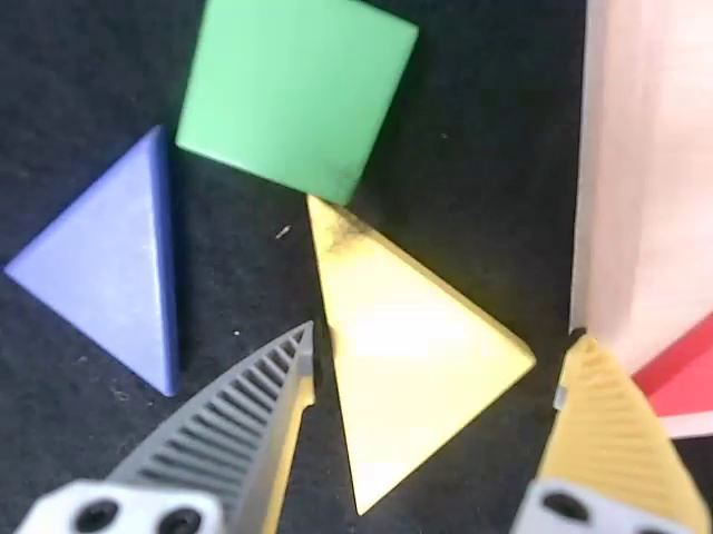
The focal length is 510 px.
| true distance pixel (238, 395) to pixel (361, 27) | 7.0 cm. |
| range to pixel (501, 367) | 11.9 cm. |
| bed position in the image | Not in view. |
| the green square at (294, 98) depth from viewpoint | 9.1 cm. |
